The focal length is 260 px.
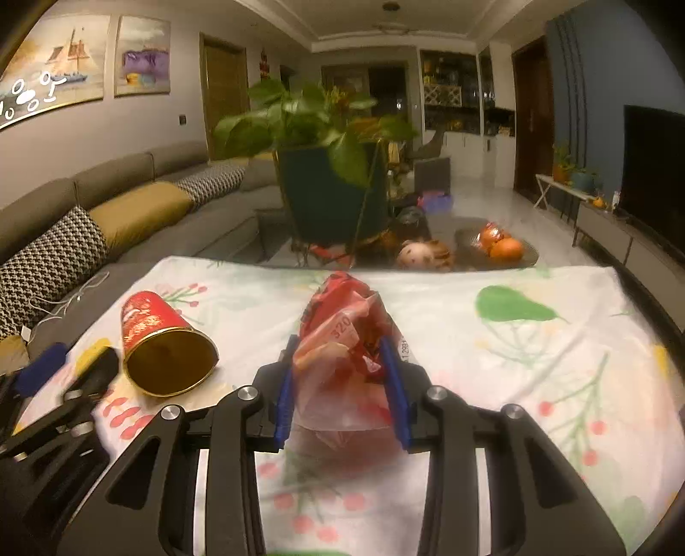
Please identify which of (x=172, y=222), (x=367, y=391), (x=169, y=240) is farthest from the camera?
(x=172, y=222)

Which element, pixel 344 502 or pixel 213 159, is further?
pixel 213 159

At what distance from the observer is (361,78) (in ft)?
11.652

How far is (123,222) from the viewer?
0.929 metres

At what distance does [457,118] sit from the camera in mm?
3433

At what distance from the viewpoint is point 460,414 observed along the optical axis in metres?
0.065

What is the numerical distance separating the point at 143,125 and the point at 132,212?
0.933 m

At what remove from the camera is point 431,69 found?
10.191ft

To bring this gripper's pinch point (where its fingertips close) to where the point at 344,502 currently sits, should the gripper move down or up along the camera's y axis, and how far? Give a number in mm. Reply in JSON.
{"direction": "down", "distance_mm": 79}

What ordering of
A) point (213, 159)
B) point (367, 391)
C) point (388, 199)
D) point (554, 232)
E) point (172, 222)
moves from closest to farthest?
point (367, 391), point (388, 199), point (172, 222), point (554, 232), point (213, 159)

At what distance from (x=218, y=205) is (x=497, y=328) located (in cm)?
159.3

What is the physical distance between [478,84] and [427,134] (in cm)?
136.0

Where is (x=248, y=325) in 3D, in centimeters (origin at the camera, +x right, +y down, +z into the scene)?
(-8.3, 3.9, 22.7)

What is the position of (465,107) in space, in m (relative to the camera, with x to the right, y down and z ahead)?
(2.028, -2.858, 3.290)

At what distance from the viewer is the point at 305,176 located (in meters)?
0.344

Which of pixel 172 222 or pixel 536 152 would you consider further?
pixel 536 152

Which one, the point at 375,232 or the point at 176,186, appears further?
the point at 176,186

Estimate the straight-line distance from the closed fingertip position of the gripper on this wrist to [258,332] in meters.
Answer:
0.116

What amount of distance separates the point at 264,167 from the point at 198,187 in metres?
0.534

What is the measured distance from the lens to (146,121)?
4.206ft

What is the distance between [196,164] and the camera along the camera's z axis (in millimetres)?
1739

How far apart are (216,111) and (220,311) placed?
111.78 inches

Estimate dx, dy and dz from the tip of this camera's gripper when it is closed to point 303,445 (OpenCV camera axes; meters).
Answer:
(-0.023, 0.060, 0.005)

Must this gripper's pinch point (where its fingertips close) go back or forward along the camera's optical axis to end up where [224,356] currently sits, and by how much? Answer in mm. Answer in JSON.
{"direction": "forward", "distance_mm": 65}

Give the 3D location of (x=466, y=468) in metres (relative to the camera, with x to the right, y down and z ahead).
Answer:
(0.030, 0.044, 0.046)

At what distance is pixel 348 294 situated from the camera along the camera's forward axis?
12.5 centimetres

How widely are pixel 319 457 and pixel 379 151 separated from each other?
0.330 metres
